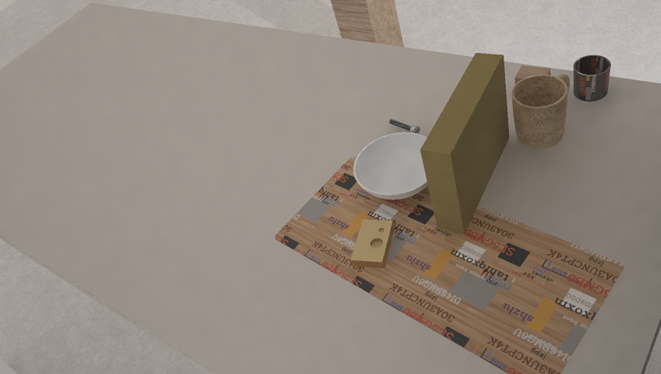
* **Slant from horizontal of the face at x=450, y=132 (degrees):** 0
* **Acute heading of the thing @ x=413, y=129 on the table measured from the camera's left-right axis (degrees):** 44
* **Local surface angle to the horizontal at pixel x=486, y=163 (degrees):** 90
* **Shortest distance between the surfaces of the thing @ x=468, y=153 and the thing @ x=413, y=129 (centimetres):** 11.3
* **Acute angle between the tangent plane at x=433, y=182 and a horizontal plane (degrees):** 90
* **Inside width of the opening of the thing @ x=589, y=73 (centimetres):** 5.2
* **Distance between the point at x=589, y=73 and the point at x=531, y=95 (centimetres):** 13.6
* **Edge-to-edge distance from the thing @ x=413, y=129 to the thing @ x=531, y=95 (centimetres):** 16.6
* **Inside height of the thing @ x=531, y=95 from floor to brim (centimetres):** 8.8
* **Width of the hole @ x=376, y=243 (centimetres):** 1.9
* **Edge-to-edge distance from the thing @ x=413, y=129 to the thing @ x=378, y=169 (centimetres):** 4.2
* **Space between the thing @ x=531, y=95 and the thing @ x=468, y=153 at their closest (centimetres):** 0.8
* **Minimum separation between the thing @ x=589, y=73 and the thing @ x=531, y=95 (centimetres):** 2.1
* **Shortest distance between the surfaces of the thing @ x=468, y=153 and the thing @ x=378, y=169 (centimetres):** 2.7
